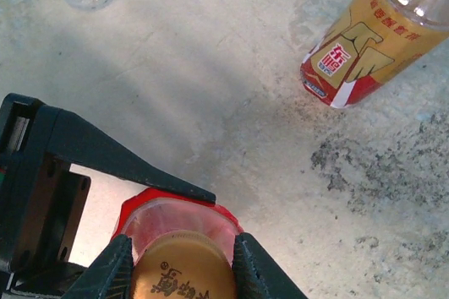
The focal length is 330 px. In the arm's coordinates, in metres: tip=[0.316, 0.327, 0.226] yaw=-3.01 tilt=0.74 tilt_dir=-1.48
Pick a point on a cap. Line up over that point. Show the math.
Cap: pixel (183, 279)
Going straight down, the gripper lands at: (183, 251)
Offset right in the picture ≈ -0.001 m
Offset up in the picture ≈ -0.007 m
Picture right, in the arm's axes = (cos(yaw), sin(yaw)) = (cos(-3.01), sin(-3.01)) = (-0.991, -0.131)
Picture up, in the arm's axes = (-sin(yaw), cos(yaw)) = (0.131, -0.991)
Move = offset right × picture right + offset up × picture up = -0.001 × (-0.991, -0.131) + (-0.007) × (0.131, -0.991) = (0.000, 0.007) m
Goal = tip + move = (0.316, 0.327) + (0.000, 0.007) = (0.316, 0.334) m
Distance to move = √(0.000² + 0.007²) = 0.007 m
Already lined up (within 0.02 m)? 0.007 < 0.02, so yes
